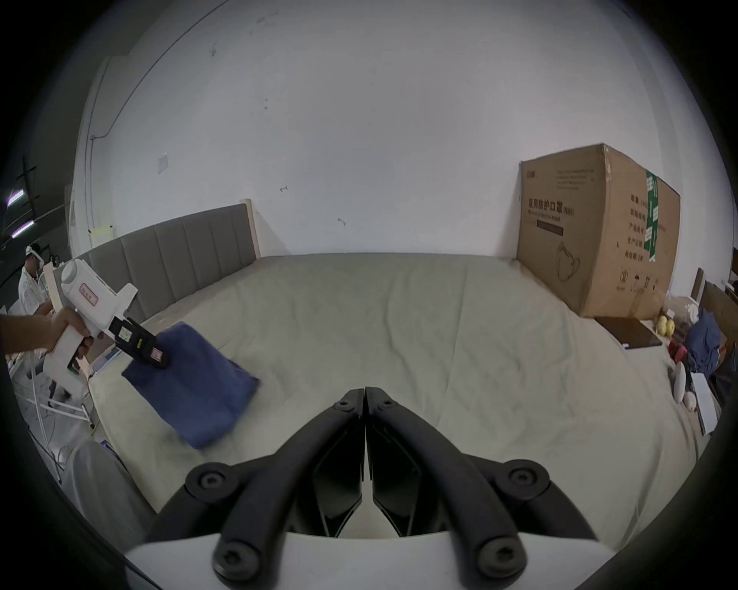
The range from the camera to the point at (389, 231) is 1.068 m.
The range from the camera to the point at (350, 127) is 0.870 m.
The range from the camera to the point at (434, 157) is 0.864 m.
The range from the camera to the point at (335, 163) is 0.969 m.
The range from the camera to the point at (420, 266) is 0.855 m.
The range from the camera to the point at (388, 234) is 1.075 m.
